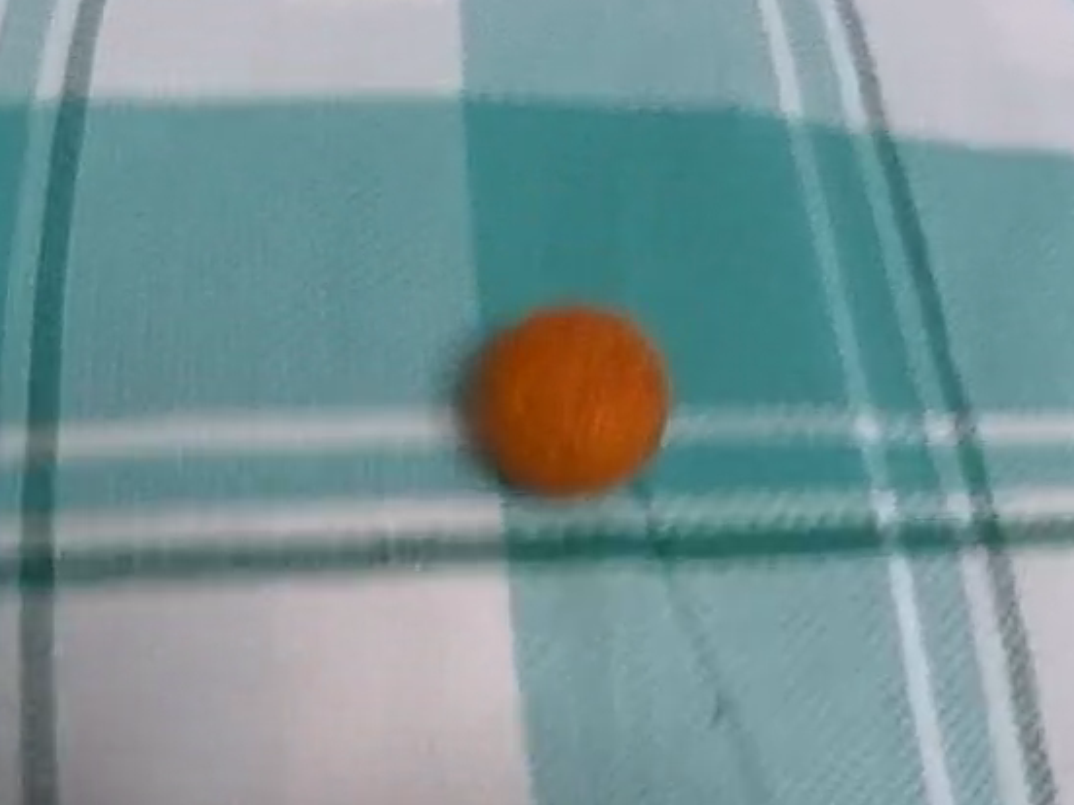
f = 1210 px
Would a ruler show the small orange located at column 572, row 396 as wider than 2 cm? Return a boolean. True
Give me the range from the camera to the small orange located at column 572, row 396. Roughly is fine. Roughly 19 cm
